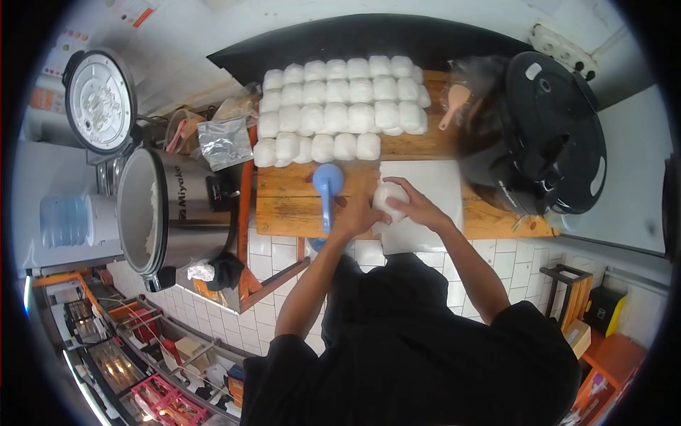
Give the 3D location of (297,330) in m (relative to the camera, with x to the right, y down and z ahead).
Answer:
(-0.092, 0.230, 0.360)

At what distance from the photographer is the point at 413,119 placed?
0.59 metres

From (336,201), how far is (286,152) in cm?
22.0

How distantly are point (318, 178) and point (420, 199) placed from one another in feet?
1.10

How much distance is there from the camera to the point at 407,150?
0.66 metres

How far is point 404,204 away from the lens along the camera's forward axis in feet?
1.48

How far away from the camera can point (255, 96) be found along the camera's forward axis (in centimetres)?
73.5

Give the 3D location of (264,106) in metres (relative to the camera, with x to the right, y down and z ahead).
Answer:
(-0.284, -0.356, 0.668)

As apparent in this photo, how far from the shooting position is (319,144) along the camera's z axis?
0.68 metres

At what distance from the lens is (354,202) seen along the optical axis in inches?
17.80

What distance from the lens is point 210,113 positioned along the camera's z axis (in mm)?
729

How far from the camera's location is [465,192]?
2.100 feet

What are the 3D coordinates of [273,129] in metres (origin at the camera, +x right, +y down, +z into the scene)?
(-0.235, -0.256, 0.651)

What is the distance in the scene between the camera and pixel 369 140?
65.2cm

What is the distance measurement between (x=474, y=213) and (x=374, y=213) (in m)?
0.40
